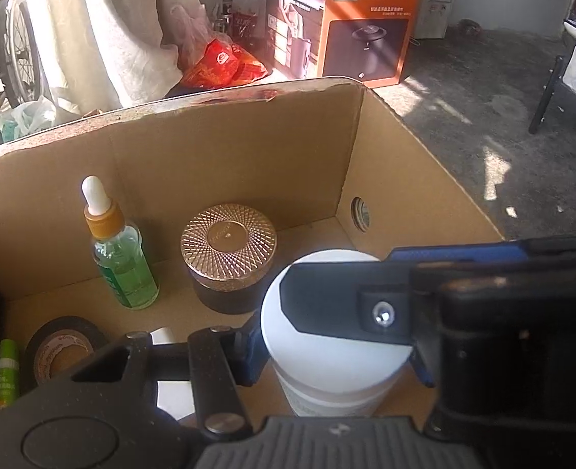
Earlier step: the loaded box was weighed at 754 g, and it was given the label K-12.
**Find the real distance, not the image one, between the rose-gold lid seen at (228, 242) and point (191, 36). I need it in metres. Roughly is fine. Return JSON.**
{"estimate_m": 1.27}

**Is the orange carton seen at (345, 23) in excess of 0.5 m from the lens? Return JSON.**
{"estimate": true}

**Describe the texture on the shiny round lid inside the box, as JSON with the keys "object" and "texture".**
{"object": "round lid", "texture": "raised dimples radiating out from a smooth centre"}

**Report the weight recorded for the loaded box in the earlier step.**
The loaded box was weighed at 754 g.

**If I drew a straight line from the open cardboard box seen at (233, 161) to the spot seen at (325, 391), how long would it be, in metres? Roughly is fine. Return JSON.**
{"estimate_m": 0.16}

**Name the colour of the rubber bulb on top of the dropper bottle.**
White

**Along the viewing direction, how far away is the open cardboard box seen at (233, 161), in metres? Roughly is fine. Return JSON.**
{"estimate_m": 0.23}

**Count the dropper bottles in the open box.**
One

